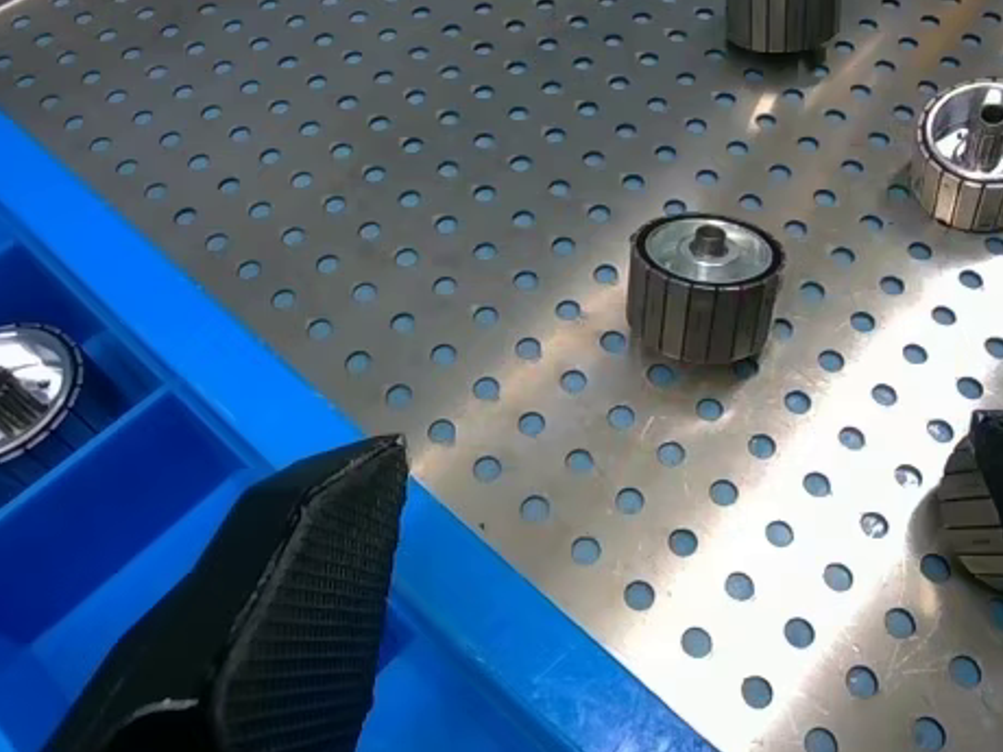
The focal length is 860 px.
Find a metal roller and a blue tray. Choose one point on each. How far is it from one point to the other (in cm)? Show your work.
Metal roller: pixel (705, 273), depth ≈ 21.2 cm
Blue tray: pixel (27, 602), depth ≈ 17.1 cm
Difference across the image ≈ 15.8 cm
Depth difference = 21.2 - 17.1 = 4.1 cm
Distance = sqrt(difference across the image^2 + depth difference^2) = sqrt(15.8^2 + 4.1^2) = 16.3 cm
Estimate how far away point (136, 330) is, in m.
0.145
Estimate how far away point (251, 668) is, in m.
0.064
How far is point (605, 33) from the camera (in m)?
0.308
